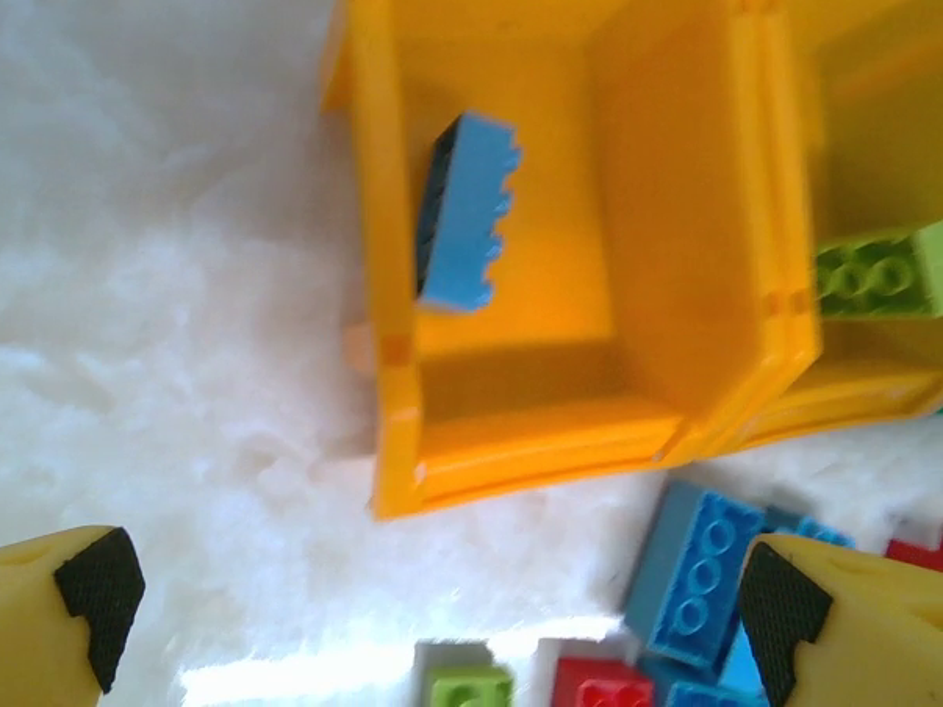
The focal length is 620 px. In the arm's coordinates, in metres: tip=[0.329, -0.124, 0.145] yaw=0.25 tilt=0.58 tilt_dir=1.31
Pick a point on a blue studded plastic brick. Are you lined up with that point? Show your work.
Blue studded plastic brick: at (466, 215)
Where the gripper would land: (323, 445)
Offset right in the image ~ 0.040 m
Offset up in the image ~ 0.077 m
Image right, in the arm's axes = (cos(yaw), sin(yaw)) = (cos(0.25), sin(0.25)) = (0.969, 0.247)
Image up, in the arm's axes = (-sin(yaw), cos(yaw)) = (-0.247, 0.969)
Move = offset right * image right + offset up * image up = 0.040 * (0.969, 0.247) + 0.077 * (-0.247, 0.969) = (0.020, 0.084) m
Target = tip + move = (0.329, -0.124) + (0.020, 0.084) = (0.349, -0.040) m
Distance to move = sqrt(0.020**2 + 0.084**2) = 0.086 m
Lined up (within 0.02 m)? 0.086 >= 0.02, so no
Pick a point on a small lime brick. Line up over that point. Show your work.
Small lime brick: at (879, 269)
Where the gripper would land: (323, 445)
Offset right in the image ~ 0.200 m
Offset up in the image ~ 0.065 m
Image right, in the arm's axes = (cos(yaw), sin(yaw)) = (cos(0.25), sin(0.25)) = (0.969, 0.247)
Image up, in the arm's axes = (-sin(yaw), cos(yaw)) = (-0.247, 0.969)
Move = offset right * image right + offset up * image up = 0.200 * (0.969, 0.247) + 0.065 * (-0.247, 0.969) = (0.178, 0.112) m
Target = tip + move = (0.329, -0.124) + (0.178, 0.112) = (0.507, -0.012) m
Distance to move = sqrt(0.178**2 + 0.112**2) = 0.210 m
Lined up already (within 0.02 m)? 0.210 >= 0.02, so no
